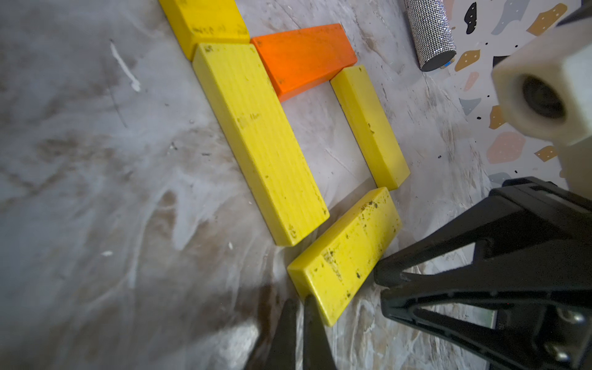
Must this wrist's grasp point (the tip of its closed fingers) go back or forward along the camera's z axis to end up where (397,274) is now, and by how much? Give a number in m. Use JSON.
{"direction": "forward", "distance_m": 0.026}

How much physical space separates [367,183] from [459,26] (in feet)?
1.469

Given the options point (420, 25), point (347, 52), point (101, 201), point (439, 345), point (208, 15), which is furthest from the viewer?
point (420, 25)

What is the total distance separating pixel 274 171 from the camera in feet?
0.300

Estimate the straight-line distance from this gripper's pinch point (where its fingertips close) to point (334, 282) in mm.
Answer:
22

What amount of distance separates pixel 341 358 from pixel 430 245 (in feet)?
0.247

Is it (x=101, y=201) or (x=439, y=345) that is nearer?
(x=101, y=201)

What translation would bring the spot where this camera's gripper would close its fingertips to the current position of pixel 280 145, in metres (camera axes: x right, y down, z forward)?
(-0.006, -0.071, 0.001)

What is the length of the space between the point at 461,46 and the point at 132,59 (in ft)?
1.782

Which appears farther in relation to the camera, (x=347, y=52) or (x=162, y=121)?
(x=347, y=52)

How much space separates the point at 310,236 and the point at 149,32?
4.43 inches

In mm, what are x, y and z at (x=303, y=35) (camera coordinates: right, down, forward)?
(7, -86, 123)

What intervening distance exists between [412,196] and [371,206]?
0.095 m

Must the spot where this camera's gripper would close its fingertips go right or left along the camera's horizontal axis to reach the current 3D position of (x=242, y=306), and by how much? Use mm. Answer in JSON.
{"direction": "left", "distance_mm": 21}

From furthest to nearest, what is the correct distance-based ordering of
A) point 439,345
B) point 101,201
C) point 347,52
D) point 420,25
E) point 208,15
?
point 420,25
point 439,345
point 347,52
point 208,15
point 101,201

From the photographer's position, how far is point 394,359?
13.5 cm

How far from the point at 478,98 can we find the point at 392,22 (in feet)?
0.960

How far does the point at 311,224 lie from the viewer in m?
0.098

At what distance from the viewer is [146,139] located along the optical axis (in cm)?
7.8

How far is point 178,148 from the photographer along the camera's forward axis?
0.084 m

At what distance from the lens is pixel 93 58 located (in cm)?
7.4

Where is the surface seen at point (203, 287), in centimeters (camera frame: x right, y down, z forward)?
(-3.4, 3.4, 7.9)

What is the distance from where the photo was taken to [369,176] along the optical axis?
160 mm

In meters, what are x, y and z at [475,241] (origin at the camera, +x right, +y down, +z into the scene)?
(0.100, 0.025, 0.114)

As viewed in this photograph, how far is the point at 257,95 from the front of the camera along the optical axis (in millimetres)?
94

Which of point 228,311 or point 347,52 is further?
point 347,52

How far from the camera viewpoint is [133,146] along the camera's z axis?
0.247 feet
